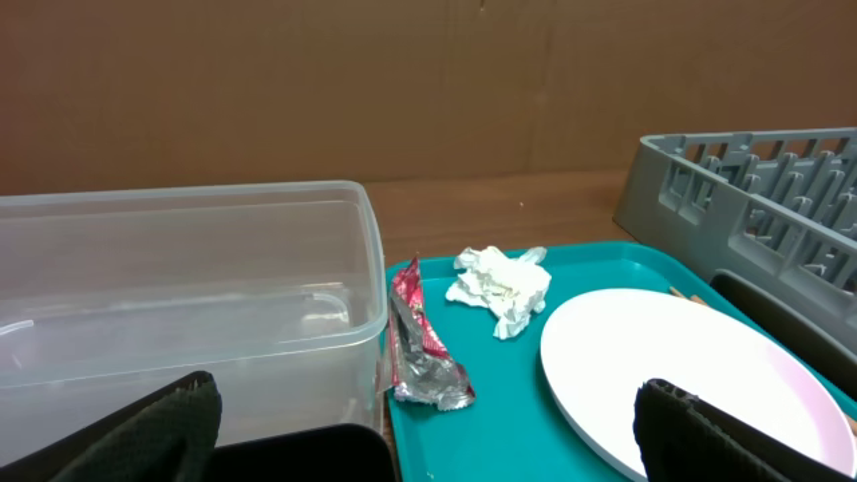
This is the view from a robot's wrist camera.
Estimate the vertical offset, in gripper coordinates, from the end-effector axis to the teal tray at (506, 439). down: 6.2 in
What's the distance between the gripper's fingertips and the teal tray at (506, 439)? about 8.0 in
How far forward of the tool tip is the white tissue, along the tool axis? about 9.7 in
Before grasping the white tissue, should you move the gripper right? yes
